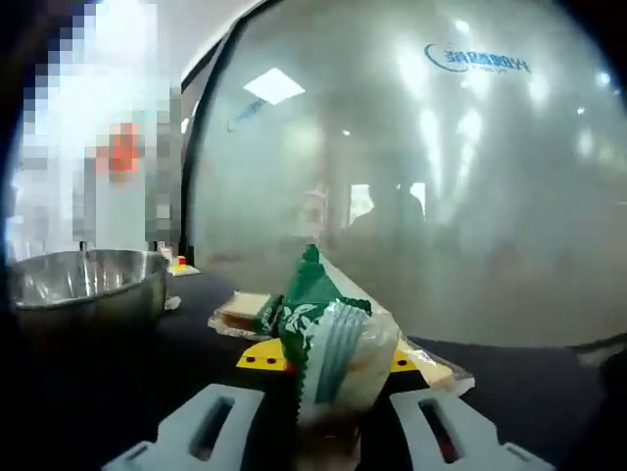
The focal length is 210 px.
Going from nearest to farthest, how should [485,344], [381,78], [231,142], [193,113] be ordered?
1. [485,344]
2. [381,78]
3. [231,142]
4. [193,113]

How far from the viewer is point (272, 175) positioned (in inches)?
18.69

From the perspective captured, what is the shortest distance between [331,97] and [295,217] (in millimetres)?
281

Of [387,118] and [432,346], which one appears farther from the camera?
[387,118]

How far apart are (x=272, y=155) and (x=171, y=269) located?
521mm

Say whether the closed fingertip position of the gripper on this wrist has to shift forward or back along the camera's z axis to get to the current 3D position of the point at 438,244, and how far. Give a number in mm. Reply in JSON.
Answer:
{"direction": "forward", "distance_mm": 164}

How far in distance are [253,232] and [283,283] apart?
161mm

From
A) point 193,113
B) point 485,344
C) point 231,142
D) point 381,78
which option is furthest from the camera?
point 193,113

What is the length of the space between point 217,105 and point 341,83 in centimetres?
63.0

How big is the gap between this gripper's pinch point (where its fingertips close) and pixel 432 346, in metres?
0.238

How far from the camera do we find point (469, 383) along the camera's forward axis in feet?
0.477

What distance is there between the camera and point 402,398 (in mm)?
52

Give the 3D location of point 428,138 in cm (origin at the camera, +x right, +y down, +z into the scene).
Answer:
(17.6, -17.0, 28.4)

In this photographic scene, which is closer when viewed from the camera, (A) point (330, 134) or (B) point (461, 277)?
(B) point (461, 277)

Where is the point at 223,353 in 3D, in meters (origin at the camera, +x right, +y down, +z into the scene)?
(-0.132, 0.150, 0.223)

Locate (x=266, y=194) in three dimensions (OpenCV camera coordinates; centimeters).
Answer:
(-13.7, -11.3, 48.8)

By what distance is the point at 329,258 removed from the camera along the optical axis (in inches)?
15.74

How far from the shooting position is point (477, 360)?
0.196m

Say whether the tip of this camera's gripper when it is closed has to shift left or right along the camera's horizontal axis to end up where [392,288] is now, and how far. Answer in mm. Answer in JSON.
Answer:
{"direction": "right", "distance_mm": 108}

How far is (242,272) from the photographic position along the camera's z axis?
56.0 cm

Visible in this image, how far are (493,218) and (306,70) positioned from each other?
1.781ft

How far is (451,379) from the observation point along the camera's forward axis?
14.6 centimetres

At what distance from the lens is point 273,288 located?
0.488 metres

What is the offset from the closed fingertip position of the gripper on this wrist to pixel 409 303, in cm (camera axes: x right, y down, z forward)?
(13.5, 5.1, 19.3)

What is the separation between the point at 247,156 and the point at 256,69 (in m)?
0.380

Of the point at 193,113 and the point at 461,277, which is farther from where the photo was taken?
the point at 193,113

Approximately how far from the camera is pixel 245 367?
0.235 feet
